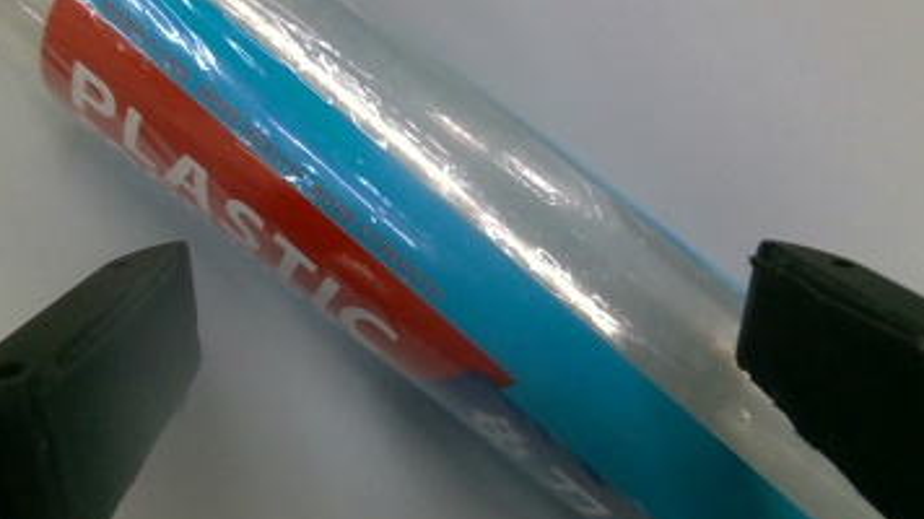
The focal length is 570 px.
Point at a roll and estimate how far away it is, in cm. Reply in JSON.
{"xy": [385, 237], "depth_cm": 11.1}
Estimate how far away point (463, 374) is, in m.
0.115
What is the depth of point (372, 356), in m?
0.144
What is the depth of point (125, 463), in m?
0.072
